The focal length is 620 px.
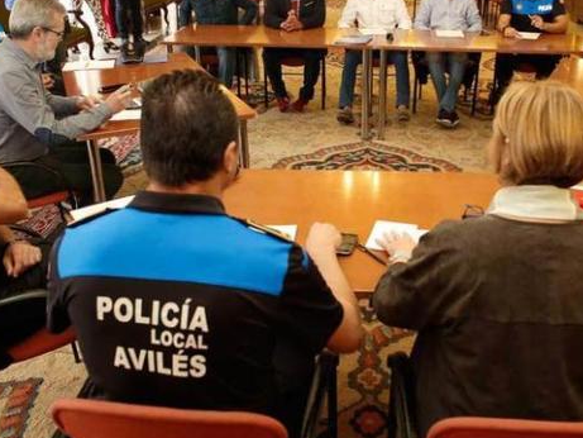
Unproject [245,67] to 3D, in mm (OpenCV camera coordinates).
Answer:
(-433, -1465, 5958)

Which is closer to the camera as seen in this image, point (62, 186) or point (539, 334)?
point (539, 334)

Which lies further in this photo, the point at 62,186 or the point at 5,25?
the point at 5,25

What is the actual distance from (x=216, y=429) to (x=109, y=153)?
280 centimetres

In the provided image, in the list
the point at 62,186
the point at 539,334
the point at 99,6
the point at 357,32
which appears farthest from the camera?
the point at 99,6

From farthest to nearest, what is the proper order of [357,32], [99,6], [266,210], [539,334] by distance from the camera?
1. [99,6]
2. [357,32]
3. [266,210]
4. [539,334]

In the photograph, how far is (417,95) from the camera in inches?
235

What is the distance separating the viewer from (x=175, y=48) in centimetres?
609

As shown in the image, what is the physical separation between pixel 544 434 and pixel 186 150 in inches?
32.8

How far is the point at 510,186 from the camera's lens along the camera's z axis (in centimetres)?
128

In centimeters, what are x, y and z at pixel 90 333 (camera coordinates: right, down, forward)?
(-38, 22, 123)

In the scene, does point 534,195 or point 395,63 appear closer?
point 534,195

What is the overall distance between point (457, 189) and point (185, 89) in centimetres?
125

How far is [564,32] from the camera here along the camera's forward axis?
509 cm

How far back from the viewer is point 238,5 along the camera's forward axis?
19.2 ft

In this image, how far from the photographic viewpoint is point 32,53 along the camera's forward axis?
2977mm

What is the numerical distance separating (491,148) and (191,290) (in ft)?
2.34

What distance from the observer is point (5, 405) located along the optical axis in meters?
2.48

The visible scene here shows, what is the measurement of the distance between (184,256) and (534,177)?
716 mm

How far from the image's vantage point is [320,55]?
18.6ft

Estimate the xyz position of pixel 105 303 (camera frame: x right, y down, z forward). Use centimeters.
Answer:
(-34, 16, 119)

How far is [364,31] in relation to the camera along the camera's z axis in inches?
206

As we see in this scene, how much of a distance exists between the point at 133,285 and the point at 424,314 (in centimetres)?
59
